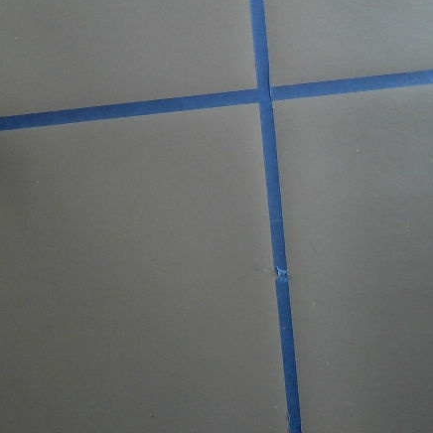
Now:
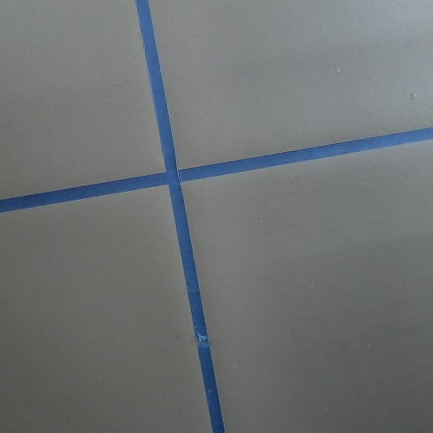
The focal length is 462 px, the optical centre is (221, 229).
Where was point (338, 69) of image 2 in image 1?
out of view
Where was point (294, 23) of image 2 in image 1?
out of view
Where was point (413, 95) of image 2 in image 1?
out of view
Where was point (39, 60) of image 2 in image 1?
out of view
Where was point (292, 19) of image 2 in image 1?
out of view
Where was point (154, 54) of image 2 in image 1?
out of view
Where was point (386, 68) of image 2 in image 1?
out of view
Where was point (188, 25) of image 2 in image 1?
out of view
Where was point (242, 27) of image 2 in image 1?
out of view
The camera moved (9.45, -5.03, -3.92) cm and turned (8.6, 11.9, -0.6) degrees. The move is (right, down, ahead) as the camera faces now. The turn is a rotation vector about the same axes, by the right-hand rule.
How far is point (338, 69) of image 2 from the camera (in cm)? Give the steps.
Same point in image 1: out of view, so can't triangulate
Estimated depth ≈ 43.4 cm
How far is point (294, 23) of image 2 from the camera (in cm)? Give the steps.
Same point in image 1: out of view, so can't triangulate
Estimated depth ≈ 42.7 cm
